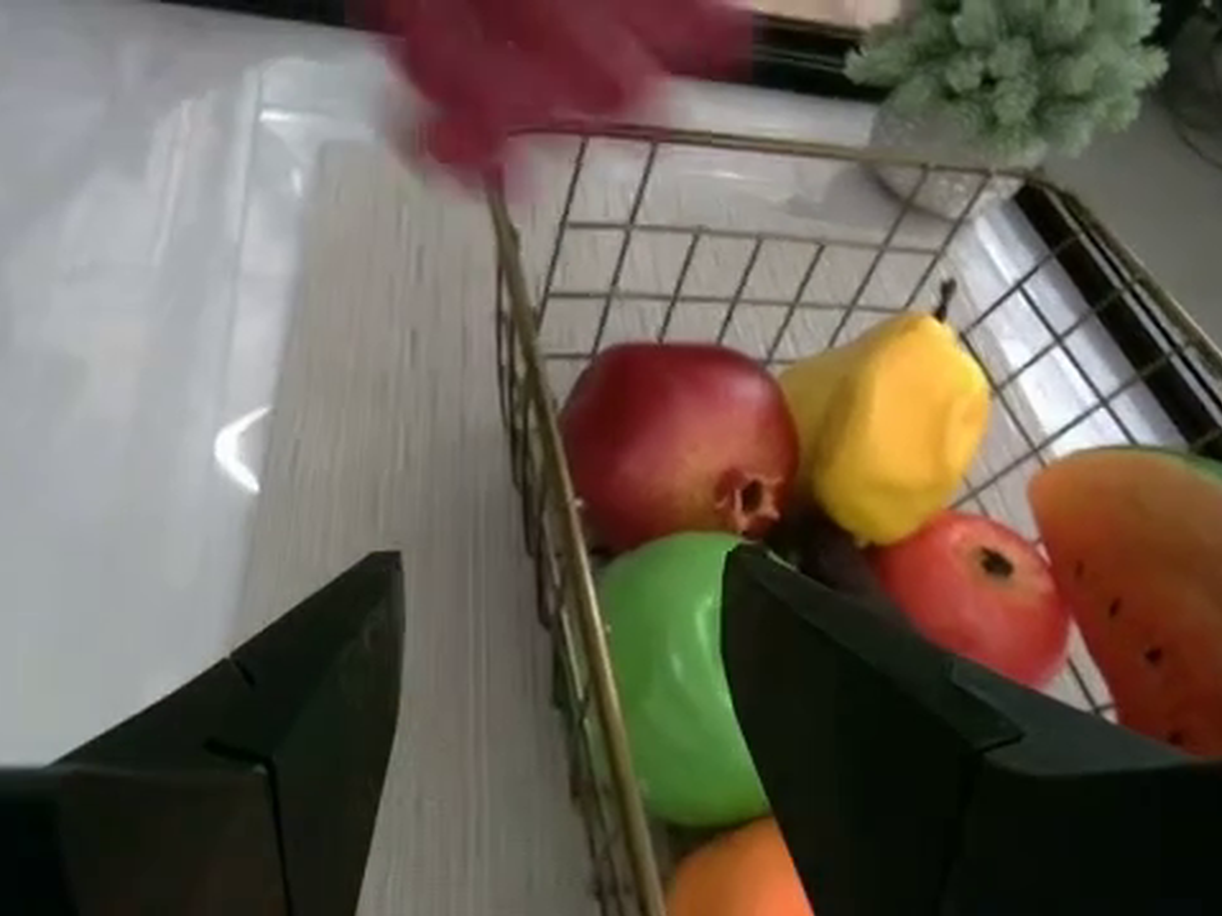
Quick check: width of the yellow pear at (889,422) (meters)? Roughly 0.06 meters.
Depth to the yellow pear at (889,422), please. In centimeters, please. 24 centimeters or so.
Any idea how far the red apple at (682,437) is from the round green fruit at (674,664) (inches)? Estimated: 3 inches.
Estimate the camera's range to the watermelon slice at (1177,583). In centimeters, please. It's 21 centimeters away.
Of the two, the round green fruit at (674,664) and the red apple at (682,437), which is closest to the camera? the round green fruit
